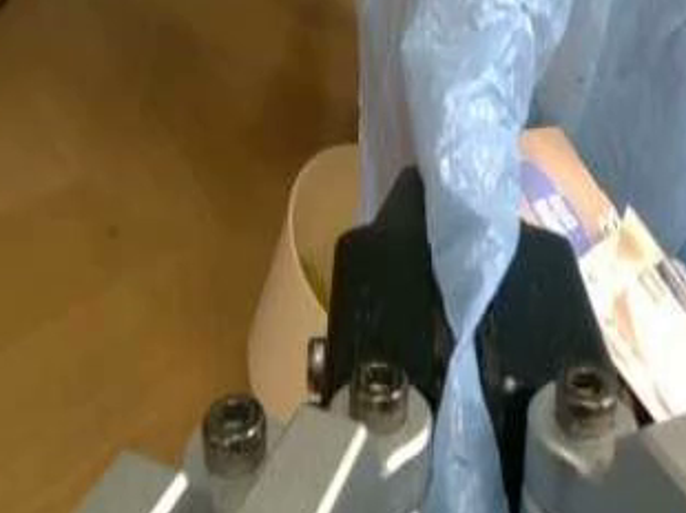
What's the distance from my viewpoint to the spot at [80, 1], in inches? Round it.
approximately 44 in
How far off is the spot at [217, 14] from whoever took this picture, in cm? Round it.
approximately 123 cm
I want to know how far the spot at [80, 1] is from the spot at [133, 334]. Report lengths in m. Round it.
approximately 0.44 m
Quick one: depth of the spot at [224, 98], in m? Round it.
approximately 1.16 m
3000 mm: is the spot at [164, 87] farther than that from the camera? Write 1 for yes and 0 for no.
0
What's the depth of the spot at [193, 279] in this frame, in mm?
approximately 1000 mm
